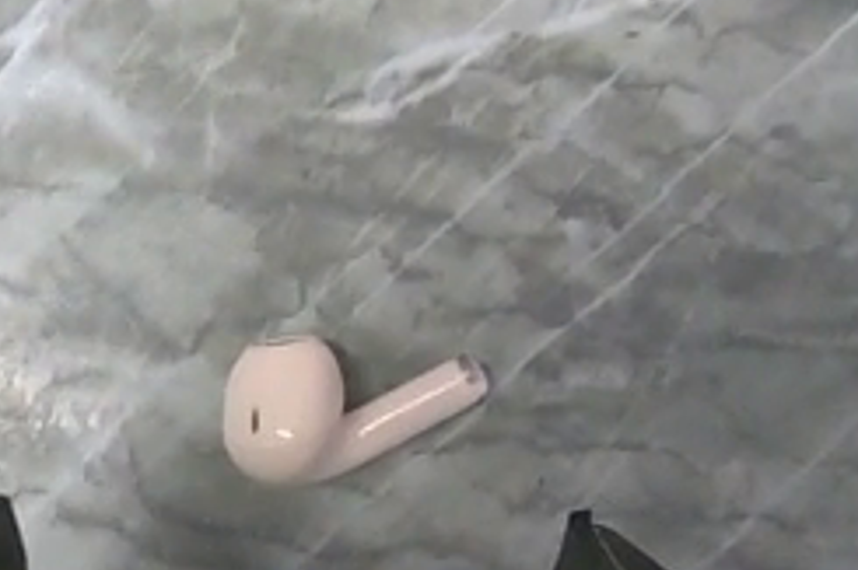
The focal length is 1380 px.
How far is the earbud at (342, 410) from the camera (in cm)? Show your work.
Actual span ≈ 3.0 cm
Edges: (225, 410), (467, 410)
Apparent span = 467 − 225 = 242 px
Distance from the camera = focal length × actual span ÷ apparent span = 1380 × 3.0 ÷ 242 = 17.1 cm
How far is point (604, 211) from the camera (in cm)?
16.7
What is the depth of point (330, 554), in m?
0.178
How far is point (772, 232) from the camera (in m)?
0.166
